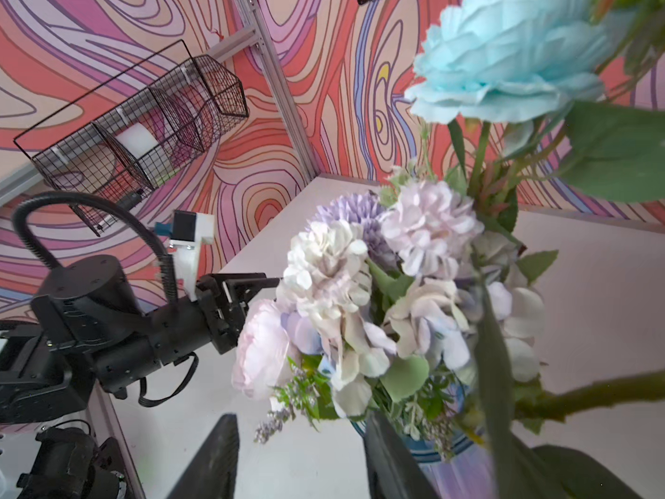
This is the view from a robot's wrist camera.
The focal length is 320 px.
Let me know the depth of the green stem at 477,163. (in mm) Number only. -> 161
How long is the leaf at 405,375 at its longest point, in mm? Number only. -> 23
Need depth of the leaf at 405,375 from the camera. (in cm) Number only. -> 14.4
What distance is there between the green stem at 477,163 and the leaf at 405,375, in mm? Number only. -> 105
